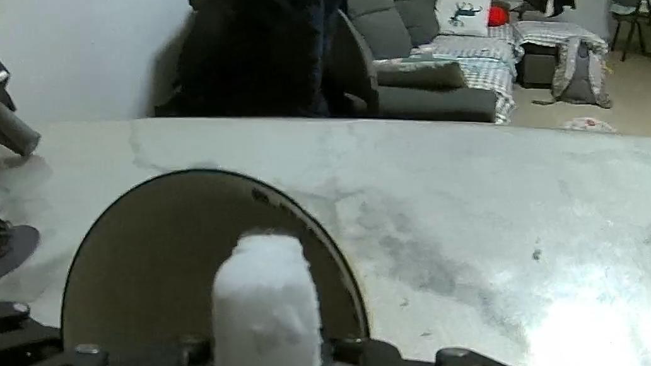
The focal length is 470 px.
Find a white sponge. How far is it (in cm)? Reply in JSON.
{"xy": [269, 318], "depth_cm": 8.0}
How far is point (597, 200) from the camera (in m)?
0.295
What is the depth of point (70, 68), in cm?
98.3
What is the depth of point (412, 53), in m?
2.230
